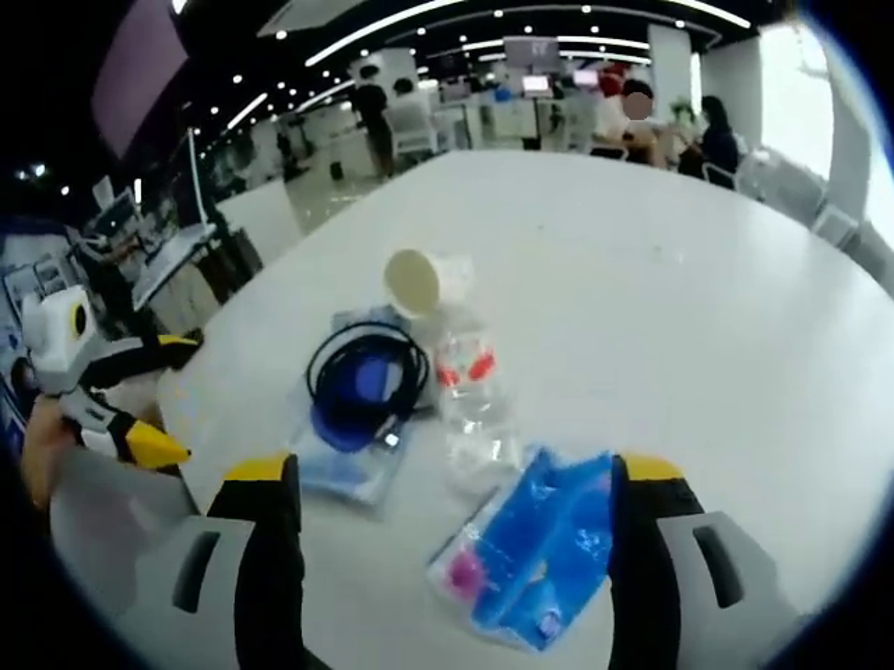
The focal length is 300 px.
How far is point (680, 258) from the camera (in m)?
0.34
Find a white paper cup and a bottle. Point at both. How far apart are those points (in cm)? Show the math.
White paper cup: pixel (423, 282), depth ≈ 27.4 cm
Bottle: pixel (472, 404), depth ≈ 19.8 cm
Offset in the image plane ≈ 10.3 cm
Depth offset = 27.4 - 19.8 = 7.6 cm
Distance = √(offset in the image plane² + depth offset²) = √(10.3² + 7.6²) = 12.8 cm
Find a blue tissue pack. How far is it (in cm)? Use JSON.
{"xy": [525, 564], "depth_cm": 12.9}
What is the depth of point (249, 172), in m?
3.34
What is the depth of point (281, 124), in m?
3.37
